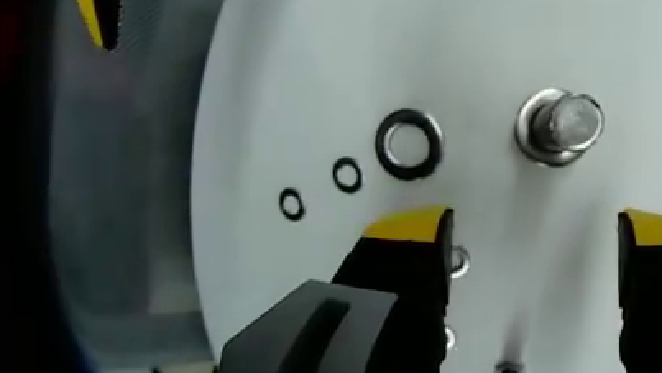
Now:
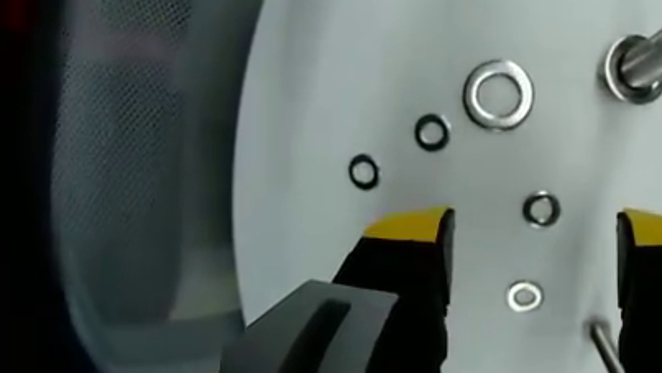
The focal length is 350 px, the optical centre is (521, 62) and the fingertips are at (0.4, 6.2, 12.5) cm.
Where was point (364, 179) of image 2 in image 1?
[292, 210]
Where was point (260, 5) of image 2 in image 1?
[212, 32]
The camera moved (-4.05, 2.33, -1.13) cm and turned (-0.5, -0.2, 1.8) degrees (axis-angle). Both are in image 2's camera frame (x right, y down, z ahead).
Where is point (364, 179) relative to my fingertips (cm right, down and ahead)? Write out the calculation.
In image 1: (292, 210)
Lens distortion: too large to triangulate
Depth: about 16.3 cm
Right of the camera: about -8.2 cm
Down from the camera: about 6.1 cm
From the fingertips = (right, down, depth) - fingertips = (-8.2, 6.1, 16.3) - (0.4, 6.2, 12.5) = (-8.6, -0.1, 3.8) cm
If I closed now, would that point be between the fingertips? no
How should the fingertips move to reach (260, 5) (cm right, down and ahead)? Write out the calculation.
In image 1: (212, 32)
Lens distortion: too large to triangulate
Depth: about 22.8 cm
Right of the camera: about -21.7 cm
Down from the camera: about -4.7 cm
From the fingertips = (right, down, depth) - fingertips = (-21.7, -4.7, 22.8) - (0.4, 6.2, 12.5) = (-22.1, -10.9, 10.3) cm
If I closed now, would that point be between the fingertips? no
